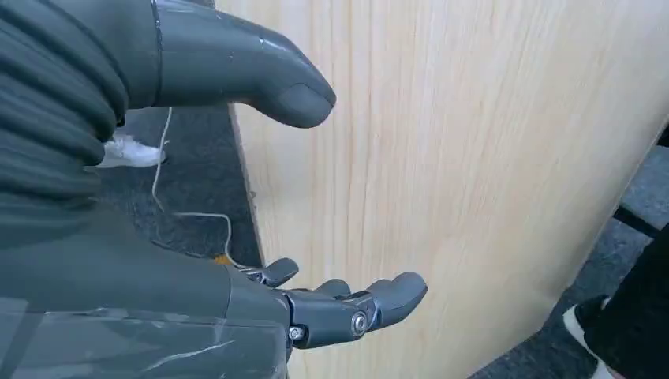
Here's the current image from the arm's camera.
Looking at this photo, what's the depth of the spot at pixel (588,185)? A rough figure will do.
Somewhere near 46cm.

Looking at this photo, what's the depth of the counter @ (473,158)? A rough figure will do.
Somewhere near 30cm.

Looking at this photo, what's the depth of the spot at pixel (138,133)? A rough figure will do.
Somewhere near 112cm.

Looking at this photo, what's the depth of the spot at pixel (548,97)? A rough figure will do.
Somewhere near 31cm.

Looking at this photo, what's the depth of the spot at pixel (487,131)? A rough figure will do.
Somewhere near 29cm.

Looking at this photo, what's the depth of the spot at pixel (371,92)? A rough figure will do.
Somewhere near 22cm.

